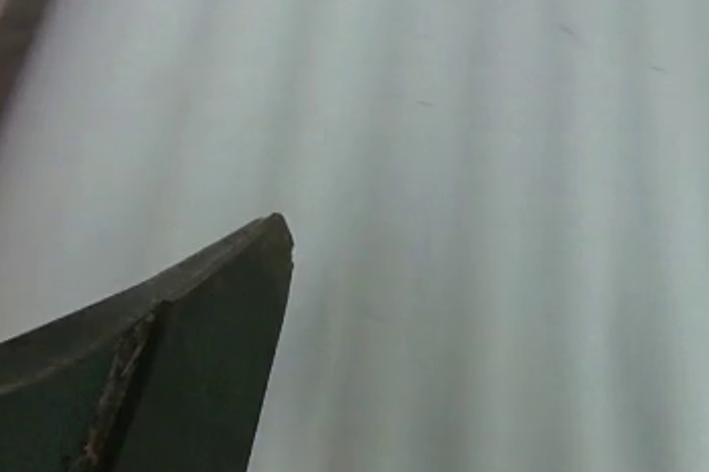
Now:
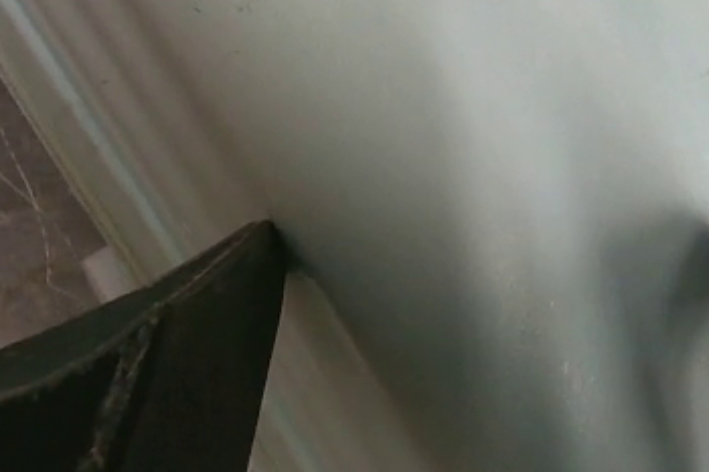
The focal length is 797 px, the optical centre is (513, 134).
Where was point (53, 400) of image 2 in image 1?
on the gripper
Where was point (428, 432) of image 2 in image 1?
out of view
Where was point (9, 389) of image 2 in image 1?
on the gripper
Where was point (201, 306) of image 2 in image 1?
on the gripper
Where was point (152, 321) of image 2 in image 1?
on the gripper
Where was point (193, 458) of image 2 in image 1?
on the gripper
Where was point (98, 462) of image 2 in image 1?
on the gripper
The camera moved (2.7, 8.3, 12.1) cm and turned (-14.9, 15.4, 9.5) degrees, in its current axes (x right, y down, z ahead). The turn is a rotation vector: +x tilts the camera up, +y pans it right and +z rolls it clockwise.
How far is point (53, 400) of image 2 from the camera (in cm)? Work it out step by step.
Same point in image 1: it moves with the camera, so can't triangulate
Depth ≈ 7.2 cm
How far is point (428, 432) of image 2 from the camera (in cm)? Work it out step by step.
Same point in image 1: out of view, so can't triangulate
Depth ≈ 13.5 cm
